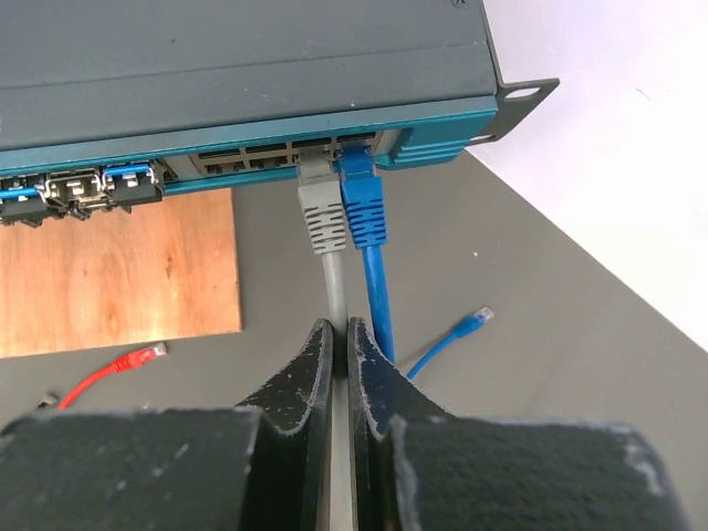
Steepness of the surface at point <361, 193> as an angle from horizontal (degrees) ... 7 degrees
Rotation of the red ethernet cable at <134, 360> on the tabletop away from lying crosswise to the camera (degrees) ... 30 degrees
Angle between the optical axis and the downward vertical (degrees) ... 14 degrees
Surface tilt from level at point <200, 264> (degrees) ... 1 degree
